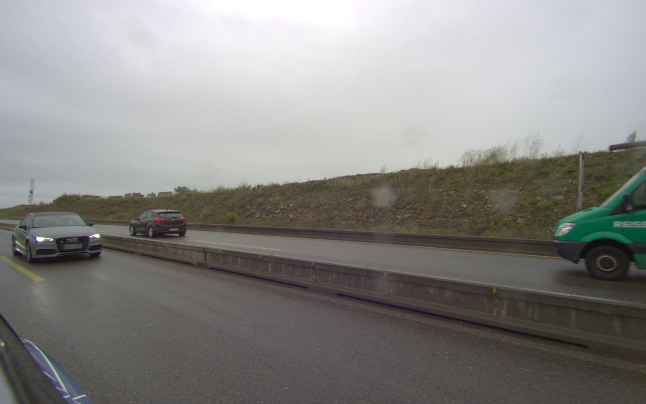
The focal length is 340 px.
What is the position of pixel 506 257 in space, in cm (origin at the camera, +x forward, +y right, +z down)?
(1012, 570, 166)

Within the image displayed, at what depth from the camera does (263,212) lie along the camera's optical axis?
102 ft

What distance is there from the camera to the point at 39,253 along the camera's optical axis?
9718mm

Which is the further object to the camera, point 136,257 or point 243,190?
point 243,190

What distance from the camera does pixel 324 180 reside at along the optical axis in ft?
107

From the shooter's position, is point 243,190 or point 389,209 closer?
point 389,209

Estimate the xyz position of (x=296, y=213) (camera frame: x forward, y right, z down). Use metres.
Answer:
(28.08, -1.77, 1.01)

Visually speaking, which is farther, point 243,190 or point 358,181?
point 243,190

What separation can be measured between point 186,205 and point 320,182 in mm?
20316

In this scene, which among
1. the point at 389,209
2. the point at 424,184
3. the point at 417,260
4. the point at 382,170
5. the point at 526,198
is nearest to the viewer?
the point at 417,260

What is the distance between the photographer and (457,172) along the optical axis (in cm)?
2422

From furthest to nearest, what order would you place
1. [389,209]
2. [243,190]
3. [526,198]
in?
[243,190] > [389,209] > [526,198]

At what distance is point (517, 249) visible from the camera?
413 inches

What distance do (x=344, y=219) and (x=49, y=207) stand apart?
77.4 meters

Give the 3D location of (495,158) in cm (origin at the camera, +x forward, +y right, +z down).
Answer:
(2312, 1220, -285)

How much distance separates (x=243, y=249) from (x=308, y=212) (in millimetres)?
14387

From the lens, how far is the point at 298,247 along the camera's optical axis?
13.0 metres

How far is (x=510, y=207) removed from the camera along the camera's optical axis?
17.9 metres

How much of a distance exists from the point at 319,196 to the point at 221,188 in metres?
16.2

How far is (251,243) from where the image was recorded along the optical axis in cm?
1459

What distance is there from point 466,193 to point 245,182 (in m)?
25.4

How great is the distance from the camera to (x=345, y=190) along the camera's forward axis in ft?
93.3

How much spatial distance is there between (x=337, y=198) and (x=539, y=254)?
1825cm
